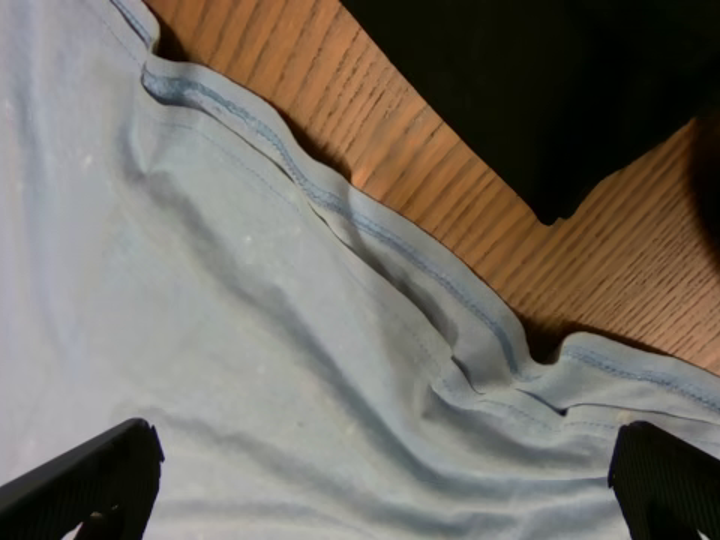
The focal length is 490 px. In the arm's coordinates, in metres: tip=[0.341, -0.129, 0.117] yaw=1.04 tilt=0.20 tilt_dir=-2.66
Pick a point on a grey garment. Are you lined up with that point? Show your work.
Grey garment: at (165, 278)
Where the gripper would land: (437, 260)
Error right in the picture ≈ -0.133 m
Error up in the picture ≈ -0.018 m
Picture right, in the arm's axes = (cos(yaw), sin(yaw)) = (cos(1.04), sin(1.04)) = (0.506, 0.862)
Picture up, in the arm's axes = (-sin(yaw), cos(yaw)) = (-0.862, 0.506)
Move = error right × picture right + error up × picture up = -0.133 × (0.506, 0.862) + (-0.018) × (-0.862, 0.506) = (-0.052, -0.124) m
Goal = tip + move = (0.341, -0.129) + (-0.052, -0.124) = (0.289, -0.253) m
Length of the move = √((-0.052)² + (-0.124)²) = 0.134 m
Lined up (within 0.02 m)? 0.134 ≥ 0.02, so no
